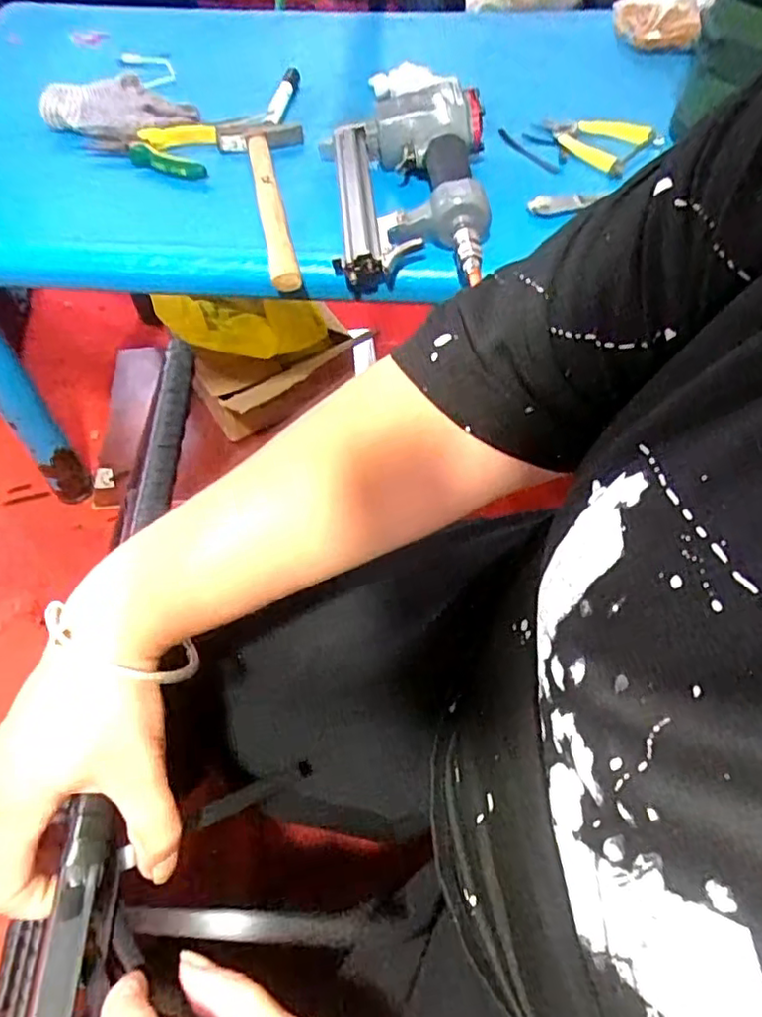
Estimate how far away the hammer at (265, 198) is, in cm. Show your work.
Opposite edges: (283, 123), (283, 294)
Physical span across the view ~ 17.1 cm
Span in pixels = 294 - 123 = 171 px
Focal length ~ 620 px
Distance from the camera = focal length * physical span / span in pixels = 620 * 17.1 / 171 = 62.0 cm
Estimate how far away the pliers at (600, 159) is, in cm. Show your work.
Opposite edges: (544, 128), (656, 134)
Physical span across the view ~ 12.4 cm
Span in pixels = sqrt((656 - 544)**2 + (134 - 128)**2) = 112 px
Distance from the camera = focal length * physical span / span in pixels = 620 * 12.4 / 112 = 68.6 cm
